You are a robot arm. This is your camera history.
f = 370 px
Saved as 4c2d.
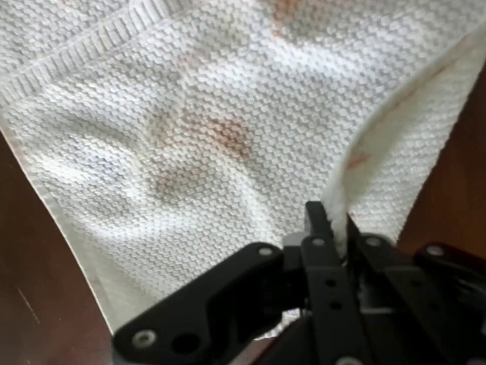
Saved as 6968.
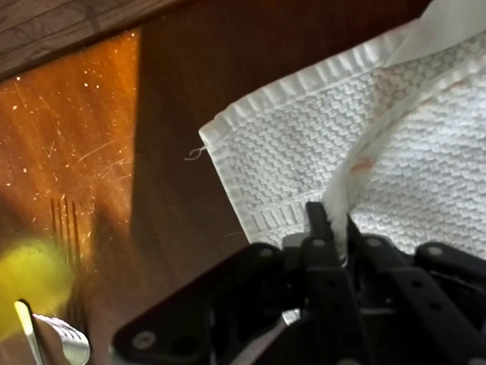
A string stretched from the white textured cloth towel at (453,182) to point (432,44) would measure 0.064 metres.
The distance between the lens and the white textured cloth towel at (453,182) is 0.172 metres.
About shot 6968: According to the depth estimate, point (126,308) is 0.278 metres from the camera.
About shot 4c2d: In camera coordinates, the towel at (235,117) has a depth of 0.205 metres.
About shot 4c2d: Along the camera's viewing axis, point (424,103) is 0.161 metres out.
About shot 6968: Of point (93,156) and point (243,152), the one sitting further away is point (93,156).
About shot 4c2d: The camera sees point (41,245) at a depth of 0.280 metres.
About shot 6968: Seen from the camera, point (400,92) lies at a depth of 0.168 metres.
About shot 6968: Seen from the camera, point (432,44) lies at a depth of 0.157 metres.
